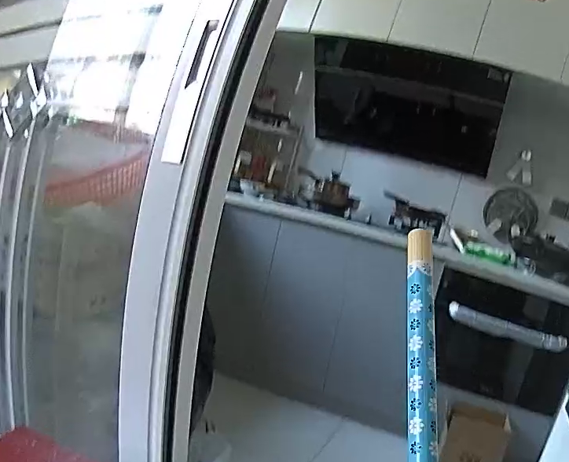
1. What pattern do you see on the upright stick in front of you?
small flowers
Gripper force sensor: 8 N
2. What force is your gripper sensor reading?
8 N
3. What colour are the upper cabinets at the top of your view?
white
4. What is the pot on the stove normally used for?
Cooking
5. Give the depth of the spot at pixel (560, 203) relative to the camera.
202 centimetres
6. Tell me the distance from the viewpoint to the spot at pixel (286, 324).
203 centimetres
7. From this vantage point, how far off is the spot at pixel (421, 346)?
13 centimetres
8. What is the true 3D distance from the spot at pixel (546, 107) to the spot at pixel (421, 346)?
231 centimetres
